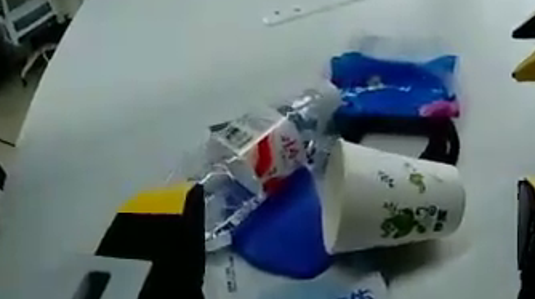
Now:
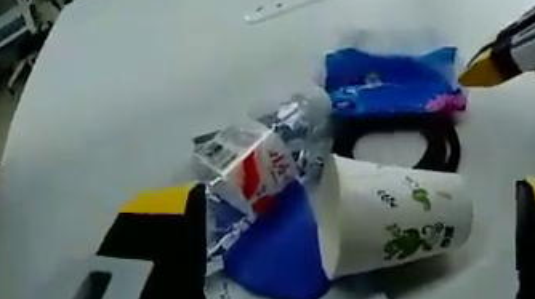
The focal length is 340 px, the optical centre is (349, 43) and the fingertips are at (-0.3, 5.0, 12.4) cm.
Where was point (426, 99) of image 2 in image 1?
[422, 103]
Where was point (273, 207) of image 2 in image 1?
[282, 188]
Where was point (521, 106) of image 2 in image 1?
[521, 111]
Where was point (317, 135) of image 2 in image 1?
[327, 128]
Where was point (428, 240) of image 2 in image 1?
[422, 222]
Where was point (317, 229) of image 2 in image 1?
[322, 212]
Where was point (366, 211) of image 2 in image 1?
[366, 190]
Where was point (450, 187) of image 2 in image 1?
[446, 176]
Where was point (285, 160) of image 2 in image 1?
[296, 146]
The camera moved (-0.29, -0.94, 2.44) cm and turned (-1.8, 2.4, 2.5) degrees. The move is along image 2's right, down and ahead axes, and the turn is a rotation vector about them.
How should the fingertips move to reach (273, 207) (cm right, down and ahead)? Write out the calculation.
Match in image 1: (282, 188)
Lens distortion: too large to triangulate
Depth by eye: about 22.5 cm
Right of the camera: about -5.7 cm
Down from the camera: about 12.0 cm
From the fingertips = (right, down, depth) - fingertips = (-5.7, 12.0, 22.5) - (-0.3, 5.0, 12.4) = (-5.4, 7.0, 10.1) cm
Would the fingertips close on that exact spot? no
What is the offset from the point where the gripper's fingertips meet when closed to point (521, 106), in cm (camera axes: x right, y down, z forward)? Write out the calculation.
Match in image 1: (521, 111)
Lens distortion: noticeable, but triangulation still works here
Without the rotation = (521, 111) rotated by (1.8, -2.4, -2.5) degrees = (505, 92)
Parallax in x = 505 - 521 = -16 px
Pixels from centre = 505 - 349 = 156 px
Depth = (focal length * move right - pixels from centre * move ahead) / parallax = (340 * (-0.29) - 156 * 2.44) / (-16) = (-98.6 - 380.64) / (-16) = -479.24 / (-16) = 30.0 cm
Right of the camera: about 16.8 cm
Down from the camera: about 6.2 cm
From the fingertips = (right, down, depth) - fingertips = (16.8, 6.2, 30.0) - (-0.3, 5.0, 12.4) = (17.1, 1.2, 17.6) cm
Would the fingertips close on that exact spot? no
